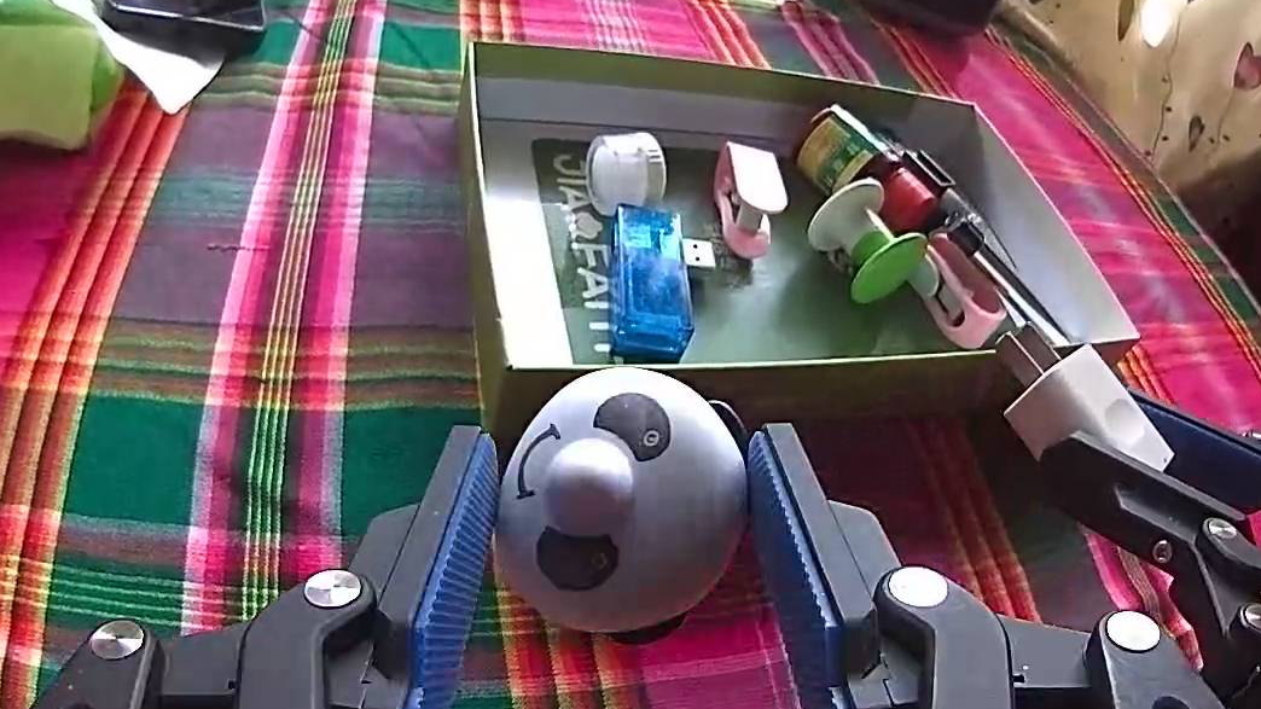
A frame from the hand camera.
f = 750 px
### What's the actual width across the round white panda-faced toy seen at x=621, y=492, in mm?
39 mm

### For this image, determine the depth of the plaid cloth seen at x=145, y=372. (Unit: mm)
173 mm

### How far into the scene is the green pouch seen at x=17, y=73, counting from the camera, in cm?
18.9 cm

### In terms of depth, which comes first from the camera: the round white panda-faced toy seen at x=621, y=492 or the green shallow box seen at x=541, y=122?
The round white panda-faced toy

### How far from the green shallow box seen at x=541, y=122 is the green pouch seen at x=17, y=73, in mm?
202 mm

